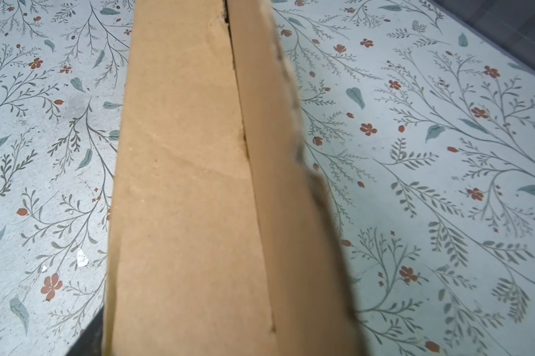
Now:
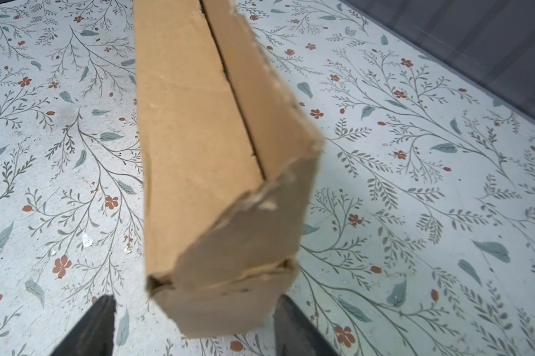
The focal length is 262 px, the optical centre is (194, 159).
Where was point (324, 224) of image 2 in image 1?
[368, 275]
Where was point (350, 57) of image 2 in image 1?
[417, 60]
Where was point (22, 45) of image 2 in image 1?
[37, 21]
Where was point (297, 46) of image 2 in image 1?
[350, 41]
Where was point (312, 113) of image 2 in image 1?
[362, 127]
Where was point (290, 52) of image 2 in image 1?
[340, 49]
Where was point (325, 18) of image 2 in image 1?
[387, 7]
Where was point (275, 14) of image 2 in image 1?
[326, 0]
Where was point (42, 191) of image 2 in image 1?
[40, 193]
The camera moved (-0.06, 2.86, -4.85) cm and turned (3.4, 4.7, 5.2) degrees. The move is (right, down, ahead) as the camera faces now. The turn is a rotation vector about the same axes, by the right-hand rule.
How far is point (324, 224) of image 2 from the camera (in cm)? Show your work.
Match in image 1: (368, 275)
Lens distortion: small, but non-square pixels can throw off triangulation
Depth ~ 27.6 cm
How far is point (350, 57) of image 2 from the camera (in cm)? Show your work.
Match in image 1: (417, 60)
Lens distortion: small, but non-square pixels can throw off triangulation
Depth ~ 41.8 cm
